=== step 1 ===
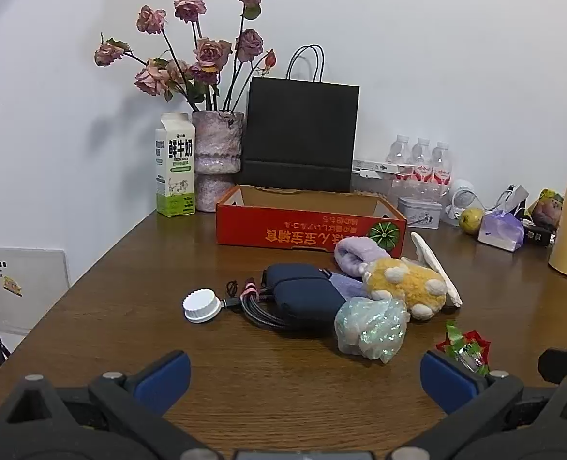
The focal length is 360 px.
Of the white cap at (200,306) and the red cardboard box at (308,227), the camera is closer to the white cap.
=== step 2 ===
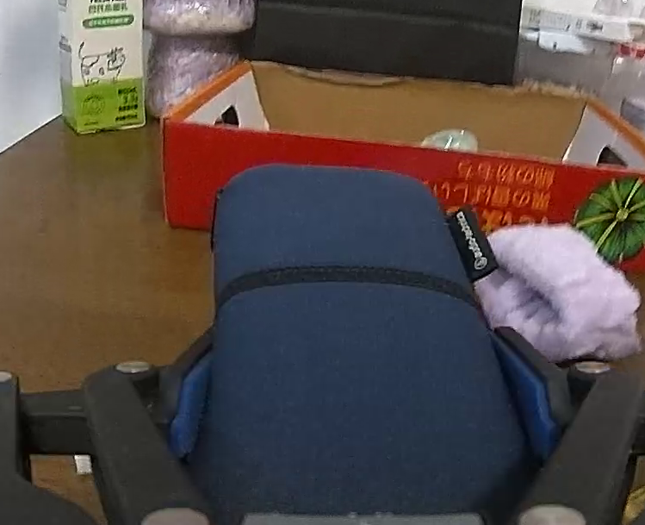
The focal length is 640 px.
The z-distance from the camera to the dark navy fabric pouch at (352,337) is 12.2 centimeters.
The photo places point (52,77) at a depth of 72.3 centimeters.
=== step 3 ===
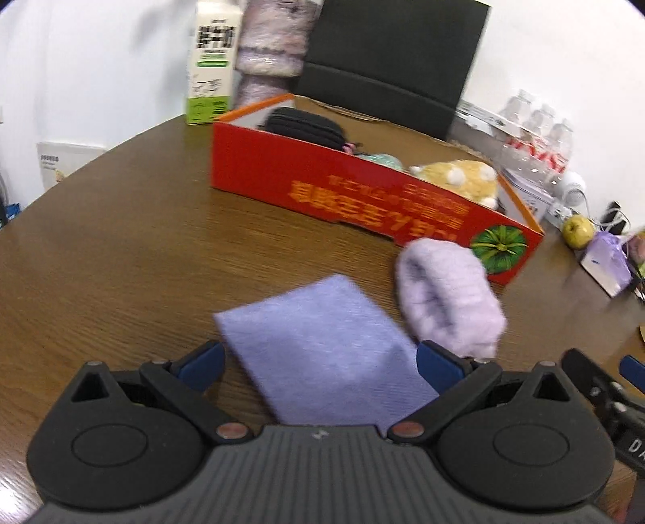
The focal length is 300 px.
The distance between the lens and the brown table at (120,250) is 19.3 centimeters.
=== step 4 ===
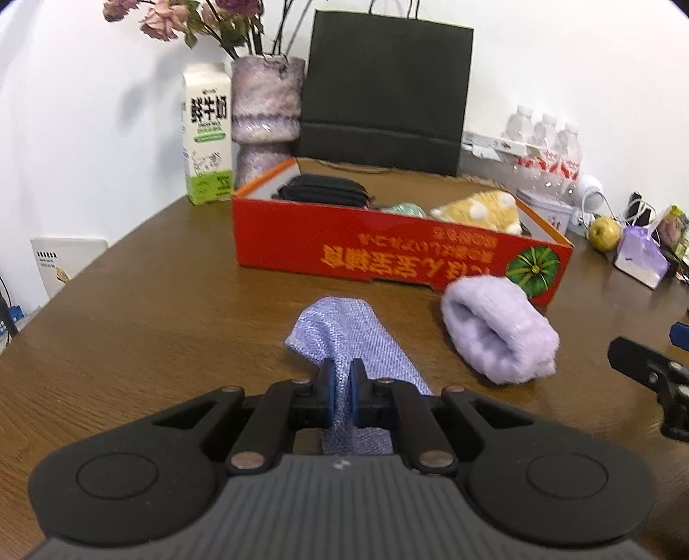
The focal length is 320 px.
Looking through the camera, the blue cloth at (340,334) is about 17.2 centimeters away.
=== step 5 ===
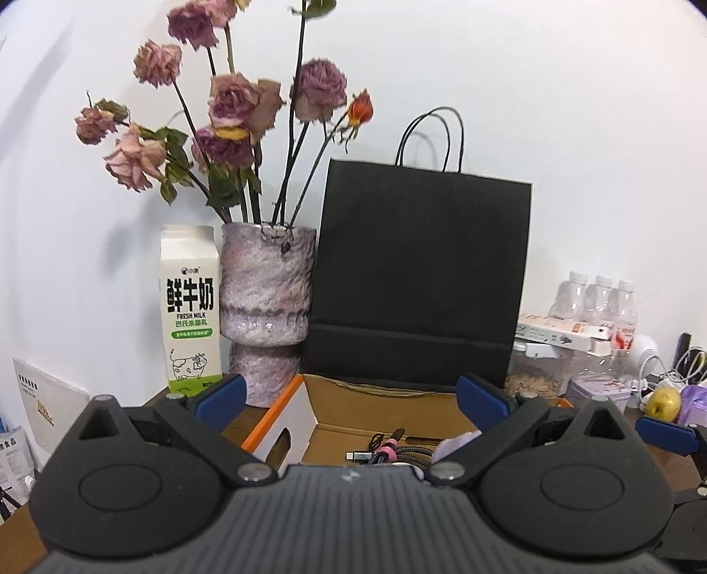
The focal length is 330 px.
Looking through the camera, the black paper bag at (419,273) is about 37.3 centimeters away.
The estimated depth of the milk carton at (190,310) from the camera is 35.2 centimeters.
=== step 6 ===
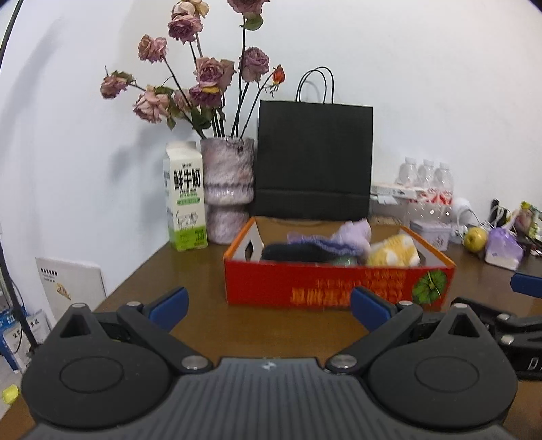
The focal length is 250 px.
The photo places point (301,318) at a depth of 30.5 centimeters.
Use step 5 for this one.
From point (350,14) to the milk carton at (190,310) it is 54.3 centimeters.
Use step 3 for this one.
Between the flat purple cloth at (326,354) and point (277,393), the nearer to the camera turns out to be point (277,393).
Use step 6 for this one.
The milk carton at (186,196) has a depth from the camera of 50.2 centimeters.
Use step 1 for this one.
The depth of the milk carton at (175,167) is 76.5 centimeters.
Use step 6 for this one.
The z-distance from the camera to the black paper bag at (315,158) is 52.3 centimeters.
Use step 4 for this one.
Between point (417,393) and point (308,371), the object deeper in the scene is point (308,371).
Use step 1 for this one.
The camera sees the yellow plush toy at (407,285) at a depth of 38.5 centimeters.
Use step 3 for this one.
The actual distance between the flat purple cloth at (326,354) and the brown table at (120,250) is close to 17.0 centimeters.
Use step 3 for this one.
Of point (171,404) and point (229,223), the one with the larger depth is point (229,223).
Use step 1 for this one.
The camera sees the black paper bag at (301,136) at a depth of 81.0 centimeters.
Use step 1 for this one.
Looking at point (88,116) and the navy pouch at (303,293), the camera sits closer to the navy pouch at (303,293).
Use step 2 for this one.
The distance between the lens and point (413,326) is 12.5 centimeters.
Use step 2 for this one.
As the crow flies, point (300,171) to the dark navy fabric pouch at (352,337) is 6.7 centimeters.
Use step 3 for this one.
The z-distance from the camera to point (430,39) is 33.0 centimeters.
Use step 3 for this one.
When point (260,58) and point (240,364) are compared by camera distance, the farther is point (260,58).
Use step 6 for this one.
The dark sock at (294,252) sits 30.7 centimeters from the camera.
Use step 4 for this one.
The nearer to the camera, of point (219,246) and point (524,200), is point (219,246).
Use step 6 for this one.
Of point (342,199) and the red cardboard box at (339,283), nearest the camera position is the red cardboard box at (339,283).
